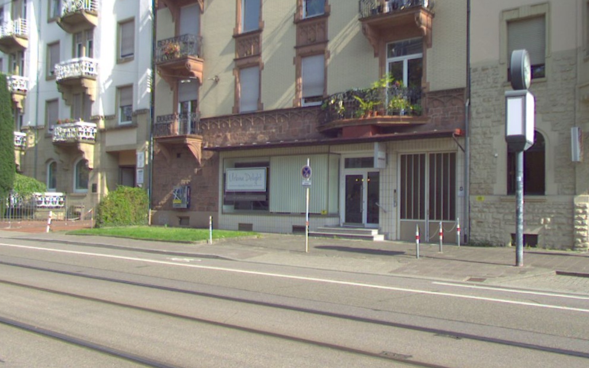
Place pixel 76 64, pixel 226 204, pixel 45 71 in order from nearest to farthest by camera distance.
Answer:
pixel 226 204
pixel 76 64
pixel 45 71

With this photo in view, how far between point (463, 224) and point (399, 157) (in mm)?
3347

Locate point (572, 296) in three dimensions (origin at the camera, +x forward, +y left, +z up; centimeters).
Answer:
(1128, -522, -204)

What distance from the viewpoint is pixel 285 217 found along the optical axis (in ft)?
78.8

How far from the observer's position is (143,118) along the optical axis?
29.8 m

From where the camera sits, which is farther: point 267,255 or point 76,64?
point 76,64

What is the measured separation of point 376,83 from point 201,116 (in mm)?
9732

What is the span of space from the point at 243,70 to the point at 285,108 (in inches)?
126

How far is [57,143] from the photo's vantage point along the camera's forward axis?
35.3 metres

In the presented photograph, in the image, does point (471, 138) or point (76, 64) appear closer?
point (471, 138)

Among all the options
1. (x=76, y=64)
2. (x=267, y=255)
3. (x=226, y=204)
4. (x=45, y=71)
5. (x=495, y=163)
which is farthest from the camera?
(x=45, y=71)

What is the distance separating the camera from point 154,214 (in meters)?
29.3

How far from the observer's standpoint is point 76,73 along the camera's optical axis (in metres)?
33.5

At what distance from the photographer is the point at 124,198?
28.0 m

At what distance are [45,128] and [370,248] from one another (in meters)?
25.5

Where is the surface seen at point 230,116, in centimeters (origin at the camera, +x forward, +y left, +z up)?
(2634, 290, 294)

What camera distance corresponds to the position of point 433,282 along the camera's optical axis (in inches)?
506

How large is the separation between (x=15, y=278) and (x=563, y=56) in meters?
15.9

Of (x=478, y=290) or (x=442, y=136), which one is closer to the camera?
(x=478, y=290)

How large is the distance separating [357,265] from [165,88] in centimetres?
1730

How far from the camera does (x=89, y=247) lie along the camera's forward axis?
20223 millimetres

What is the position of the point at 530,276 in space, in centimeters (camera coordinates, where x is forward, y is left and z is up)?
(1327, -521, -198)

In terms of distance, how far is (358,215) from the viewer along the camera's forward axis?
25298 mm
